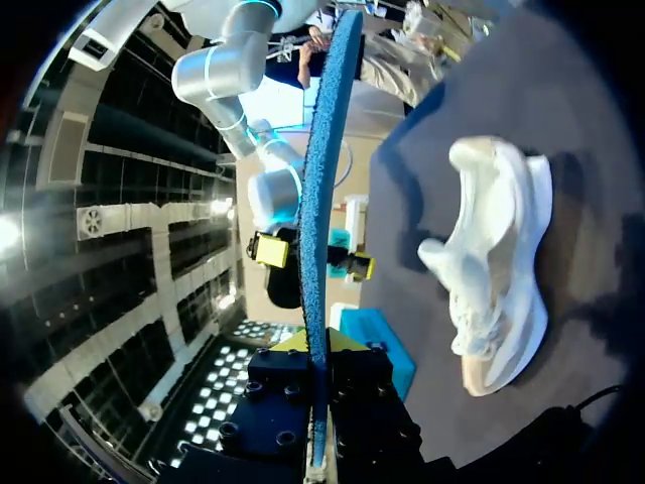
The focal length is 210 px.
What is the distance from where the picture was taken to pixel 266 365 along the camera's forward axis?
68 mm

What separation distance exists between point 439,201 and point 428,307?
0.22 m

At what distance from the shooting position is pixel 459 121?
0.913 feet

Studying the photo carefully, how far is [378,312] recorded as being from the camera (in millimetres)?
722

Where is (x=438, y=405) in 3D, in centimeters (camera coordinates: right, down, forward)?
(22.2, 29.9, 27.1)

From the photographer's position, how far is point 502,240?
0.387 ft

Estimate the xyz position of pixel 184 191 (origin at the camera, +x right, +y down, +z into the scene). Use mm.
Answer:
(-3475, -1429, 4518)

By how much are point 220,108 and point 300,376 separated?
51.4 cm

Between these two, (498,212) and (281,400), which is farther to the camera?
(498,212)

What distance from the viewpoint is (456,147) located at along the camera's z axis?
158mm

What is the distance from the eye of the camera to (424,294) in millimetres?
423

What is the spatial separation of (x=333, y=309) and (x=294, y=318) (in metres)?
0.68

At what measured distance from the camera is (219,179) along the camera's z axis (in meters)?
5.85

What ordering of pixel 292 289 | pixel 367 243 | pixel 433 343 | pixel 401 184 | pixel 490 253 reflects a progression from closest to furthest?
pixel 490 253 < pixel 292 289 < pixel 433 343 < pixel 401 184 < pixel 367 243

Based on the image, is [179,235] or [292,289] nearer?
[292,289]

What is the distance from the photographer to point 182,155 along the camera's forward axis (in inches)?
165.25

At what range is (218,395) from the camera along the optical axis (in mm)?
4144

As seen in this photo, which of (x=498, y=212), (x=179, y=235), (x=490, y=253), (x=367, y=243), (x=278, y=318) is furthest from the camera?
(x=179, y=235)

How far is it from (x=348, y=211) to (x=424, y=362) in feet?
5.52

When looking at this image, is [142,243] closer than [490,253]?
No

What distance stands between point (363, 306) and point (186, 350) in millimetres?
5919

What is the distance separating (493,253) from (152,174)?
16.950ft

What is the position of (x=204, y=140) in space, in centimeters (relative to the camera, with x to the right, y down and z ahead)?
(-308.3, -280.6, 450.5)
